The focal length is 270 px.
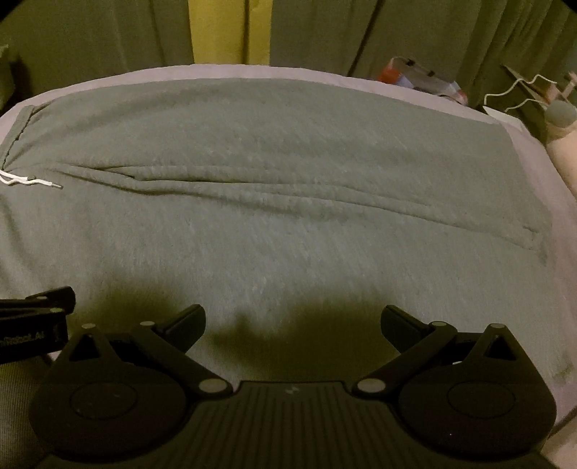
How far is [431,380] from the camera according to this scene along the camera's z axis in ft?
0.18

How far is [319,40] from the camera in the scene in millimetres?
851

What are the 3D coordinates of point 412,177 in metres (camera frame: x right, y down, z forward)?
(0.157, -0.092, 0.326)

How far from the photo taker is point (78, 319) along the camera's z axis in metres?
0.19

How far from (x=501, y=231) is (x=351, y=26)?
3.225 feet

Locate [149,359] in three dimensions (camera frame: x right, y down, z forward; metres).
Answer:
(-0.044, 0.034, 0.067)

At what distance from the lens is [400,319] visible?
0.350ft

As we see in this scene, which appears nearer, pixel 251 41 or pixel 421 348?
pixel 421 348

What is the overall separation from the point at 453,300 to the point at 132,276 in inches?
12.80

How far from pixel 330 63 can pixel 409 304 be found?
1.11 m

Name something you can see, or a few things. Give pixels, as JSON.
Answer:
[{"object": "drawstring", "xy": [29, 182]}, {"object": "pants", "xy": [288, 216]}, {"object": "white wire hanger", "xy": [510, 92]}, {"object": "leg hems", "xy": [533, 234]}]

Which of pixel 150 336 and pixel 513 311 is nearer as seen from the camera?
pixel 150 336

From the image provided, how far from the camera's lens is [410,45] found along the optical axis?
83.5cm

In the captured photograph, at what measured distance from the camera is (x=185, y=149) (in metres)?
0.30

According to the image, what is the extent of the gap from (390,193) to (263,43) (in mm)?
971

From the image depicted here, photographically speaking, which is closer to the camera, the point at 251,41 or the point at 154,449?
the point at 154,449

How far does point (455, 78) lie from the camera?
0.94m

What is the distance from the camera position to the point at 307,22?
2.540 feet
